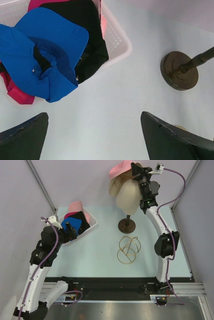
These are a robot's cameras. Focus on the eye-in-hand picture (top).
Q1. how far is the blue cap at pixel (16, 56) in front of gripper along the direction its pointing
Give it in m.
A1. 0.168 meters along the approach axis.

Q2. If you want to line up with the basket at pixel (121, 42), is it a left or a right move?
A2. I'm going with right.

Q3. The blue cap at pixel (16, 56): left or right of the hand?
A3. Left!

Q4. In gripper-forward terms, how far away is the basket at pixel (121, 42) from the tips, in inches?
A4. 13.2 inches.

